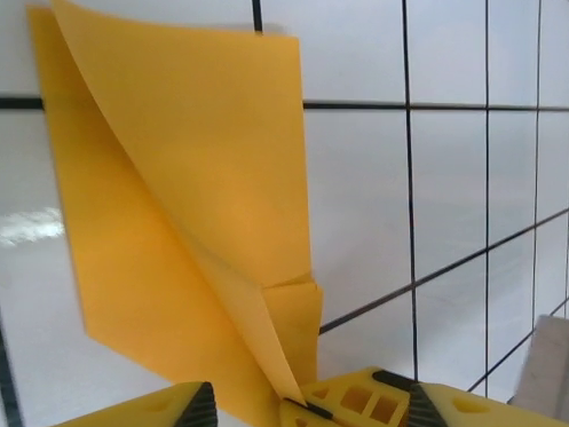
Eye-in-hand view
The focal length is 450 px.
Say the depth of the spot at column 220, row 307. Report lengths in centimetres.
16.7 cm

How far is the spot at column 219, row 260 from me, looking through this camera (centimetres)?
16.5 cm

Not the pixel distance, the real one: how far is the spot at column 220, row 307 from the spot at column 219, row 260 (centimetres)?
1.8 cm

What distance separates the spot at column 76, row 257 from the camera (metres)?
0.133 m

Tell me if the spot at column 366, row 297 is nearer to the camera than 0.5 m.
yes

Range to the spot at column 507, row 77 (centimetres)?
32.9 cm

